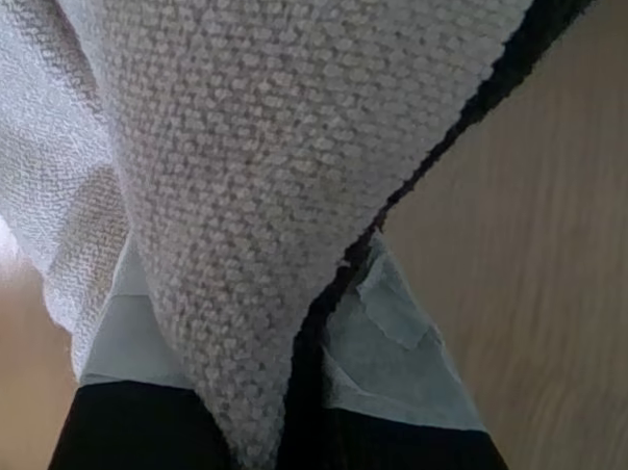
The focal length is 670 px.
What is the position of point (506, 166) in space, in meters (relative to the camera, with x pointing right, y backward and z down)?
(0.097, -0.371, -0.036)

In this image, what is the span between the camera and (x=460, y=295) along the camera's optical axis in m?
0.416

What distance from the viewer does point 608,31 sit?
319mm

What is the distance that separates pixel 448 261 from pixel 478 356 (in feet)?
0.195

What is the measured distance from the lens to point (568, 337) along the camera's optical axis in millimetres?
384

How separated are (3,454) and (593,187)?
3.666 feet

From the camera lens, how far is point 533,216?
37.1cm

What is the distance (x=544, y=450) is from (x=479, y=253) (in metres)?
0.121

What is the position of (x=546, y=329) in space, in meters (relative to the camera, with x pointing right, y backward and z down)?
(0.121, -0.390, 0.050)

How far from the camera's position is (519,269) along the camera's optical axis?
38.7 centimetres

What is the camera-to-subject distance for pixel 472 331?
0.420m

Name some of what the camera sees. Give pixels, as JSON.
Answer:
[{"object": "cream cloth", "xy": [262, 83]}]

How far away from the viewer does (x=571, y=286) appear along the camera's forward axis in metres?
0.373

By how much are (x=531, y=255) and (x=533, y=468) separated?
135 mm

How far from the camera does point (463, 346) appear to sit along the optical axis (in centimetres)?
42.9
